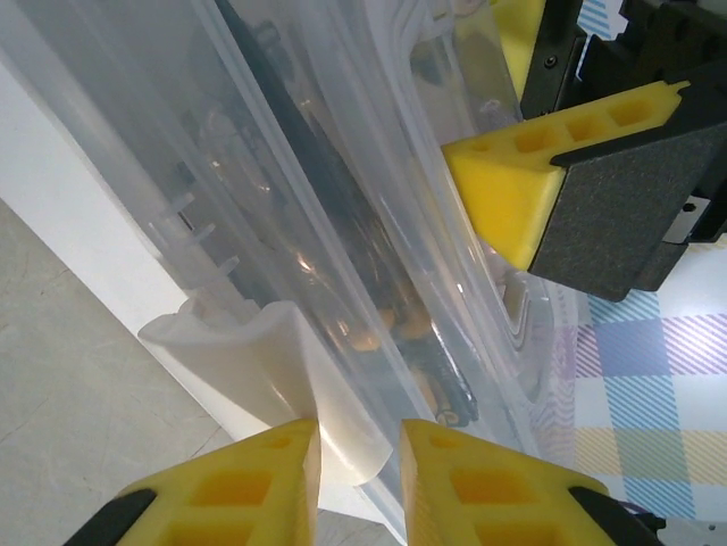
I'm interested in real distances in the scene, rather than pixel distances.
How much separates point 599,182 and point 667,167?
1.7cm

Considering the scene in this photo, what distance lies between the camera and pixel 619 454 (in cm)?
70.3

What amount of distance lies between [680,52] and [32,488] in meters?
0.262

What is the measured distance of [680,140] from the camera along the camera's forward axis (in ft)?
0.347

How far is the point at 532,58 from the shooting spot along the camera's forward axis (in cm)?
21.0

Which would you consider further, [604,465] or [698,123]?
[604,465]

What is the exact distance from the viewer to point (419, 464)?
71 mm

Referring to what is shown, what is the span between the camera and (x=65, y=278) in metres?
0.152

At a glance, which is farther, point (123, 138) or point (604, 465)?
point (604, 465)

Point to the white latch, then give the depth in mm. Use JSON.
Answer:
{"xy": [256, 358], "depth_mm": 87}

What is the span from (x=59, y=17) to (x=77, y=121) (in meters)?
0.019

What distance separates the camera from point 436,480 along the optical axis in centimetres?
6.6

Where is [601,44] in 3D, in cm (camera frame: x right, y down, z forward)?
(11.1, -10.4, 20.0)

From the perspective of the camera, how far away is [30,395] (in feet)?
0.455

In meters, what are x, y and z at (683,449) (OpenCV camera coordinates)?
(0.481, 0.258, 0.651)

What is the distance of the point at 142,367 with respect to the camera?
0.170 m

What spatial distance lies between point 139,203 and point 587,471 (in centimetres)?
84.4

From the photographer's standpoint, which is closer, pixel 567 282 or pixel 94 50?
pixel 94 50
